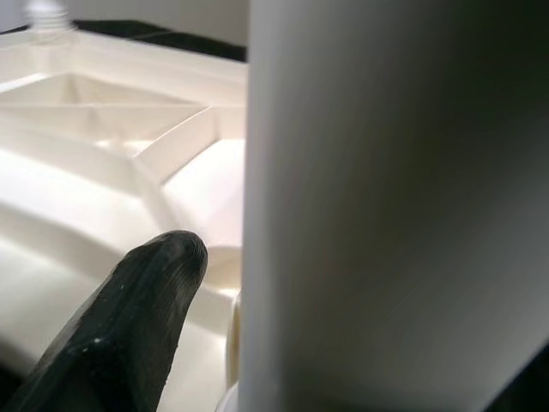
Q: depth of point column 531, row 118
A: 0.046 m
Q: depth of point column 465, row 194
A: 0.051 m
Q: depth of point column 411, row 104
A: 0.045 m
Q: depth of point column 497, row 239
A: 0.053 m
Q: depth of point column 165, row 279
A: 0.073 m
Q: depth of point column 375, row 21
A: 0.045 m
